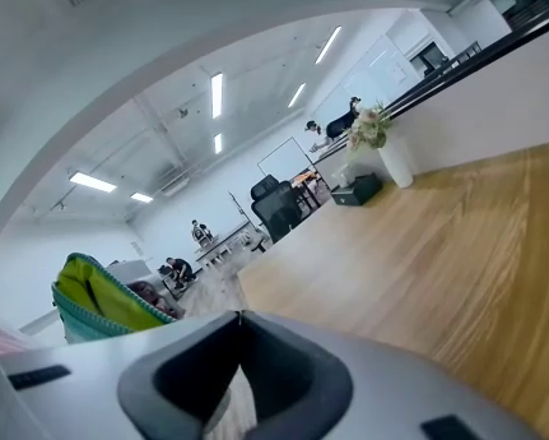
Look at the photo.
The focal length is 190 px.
Hey, which is nearer the camera, the spot at pixel <142, 228> or the spot at pixel <381, 140>?
Answer:
The spot at pixel <381, 140>
Hey, which is nearer the camera, the spot at pixel <335, 45> or the spot at pixel <140, 134>?
Answer:
The spot at pixel <140, 134>
Hey, which is nearer the camera, the spot at pixel <87, 128> or the spot at pixel <357, 217>?
Answer:
The spot at pixel <357, 217>
The spot at pixel <166, 114> — depth? [m]
Answer:
3.01 meters
